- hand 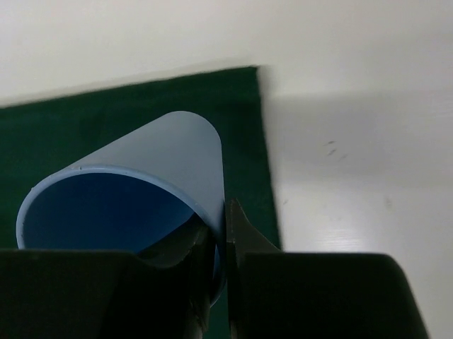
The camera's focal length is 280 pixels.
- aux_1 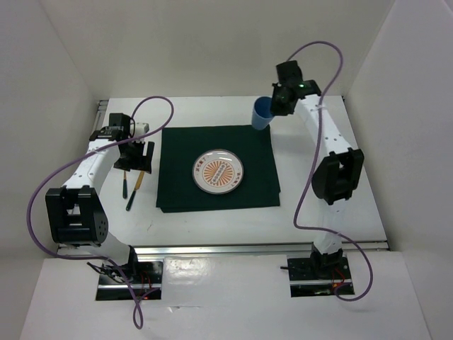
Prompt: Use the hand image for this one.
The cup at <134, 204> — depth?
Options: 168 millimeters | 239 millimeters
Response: 168 millimeters

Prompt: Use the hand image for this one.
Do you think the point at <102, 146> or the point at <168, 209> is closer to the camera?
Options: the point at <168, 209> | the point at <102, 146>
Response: the point at <168, 209>

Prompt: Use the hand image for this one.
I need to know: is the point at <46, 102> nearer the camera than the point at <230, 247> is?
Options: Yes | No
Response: No

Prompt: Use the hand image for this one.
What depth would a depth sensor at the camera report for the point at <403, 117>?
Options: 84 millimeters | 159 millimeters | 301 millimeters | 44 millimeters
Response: 301 millimeters

